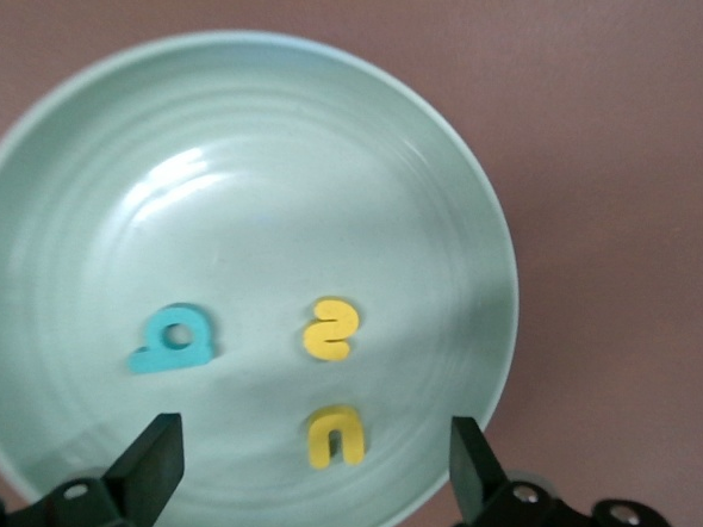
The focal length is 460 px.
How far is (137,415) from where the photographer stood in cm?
18.5

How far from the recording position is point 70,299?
0.567 ft

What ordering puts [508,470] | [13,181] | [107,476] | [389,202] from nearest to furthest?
1. [107,476]
2. [13,181]
3. [389,202]
4. [508,470]

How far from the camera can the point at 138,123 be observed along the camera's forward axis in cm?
16.2

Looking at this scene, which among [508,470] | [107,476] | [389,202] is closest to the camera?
[107,476]

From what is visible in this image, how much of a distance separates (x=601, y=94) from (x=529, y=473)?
0.18 m

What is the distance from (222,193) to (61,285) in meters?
0.07

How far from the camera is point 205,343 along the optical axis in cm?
17.7

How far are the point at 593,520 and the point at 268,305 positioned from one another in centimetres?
12.8

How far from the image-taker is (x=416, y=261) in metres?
0.19

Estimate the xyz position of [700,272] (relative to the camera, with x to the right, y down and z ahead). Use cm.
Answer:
(16.8, 0.4, 22.1)

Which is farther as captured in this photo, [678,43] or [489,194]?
[678,43]

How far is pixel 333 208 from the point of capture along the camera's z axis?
184 mm

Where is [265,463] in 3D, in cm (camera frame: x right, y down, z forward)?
(-3.7, 8.5, 19.6)

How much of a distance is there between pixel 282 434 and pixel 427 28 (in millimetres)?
178

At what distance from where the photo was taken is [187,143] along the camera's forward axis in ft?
0.56

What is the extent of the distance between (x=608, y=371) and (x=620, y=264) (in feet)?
0.17

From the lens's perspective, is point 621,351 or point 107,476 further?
point 621,351

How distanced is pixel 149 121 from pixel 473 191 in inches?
4.74

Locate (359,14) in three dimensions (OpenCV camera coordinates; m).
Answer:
(0.003, -0.098, 0.180)

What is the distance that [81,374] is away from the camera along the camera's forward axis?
17.8 cm

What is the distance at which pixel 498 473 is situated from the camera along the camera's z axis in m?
0.12
